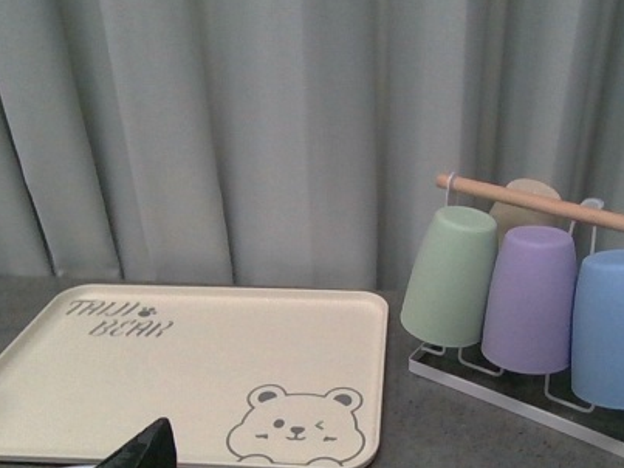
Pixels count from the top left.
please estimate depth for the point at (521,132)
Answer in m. ~0.664 m
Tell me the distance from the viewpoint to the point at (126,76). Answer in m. ~0.658 m
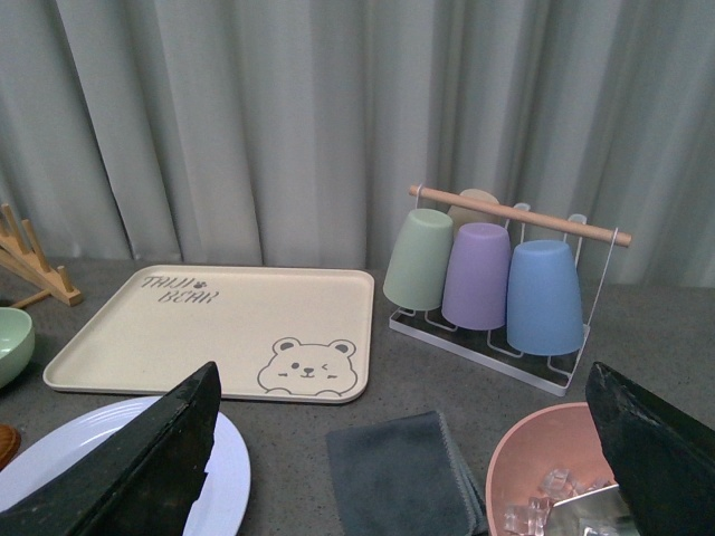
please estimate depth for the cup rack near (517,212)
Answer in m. ~0.505 m
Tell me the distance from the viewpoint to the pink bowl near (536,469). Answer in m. ~0.362 m
